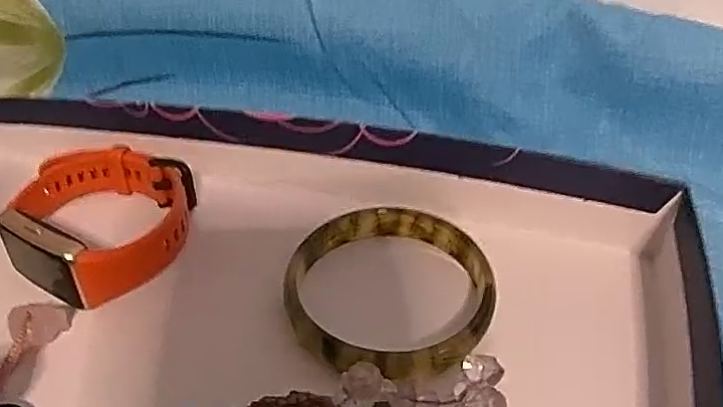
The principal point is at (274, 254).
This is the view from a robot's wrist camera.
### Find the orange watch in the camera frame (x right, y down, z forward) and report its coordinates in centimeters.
(-5.9, 0.0, 17.8)

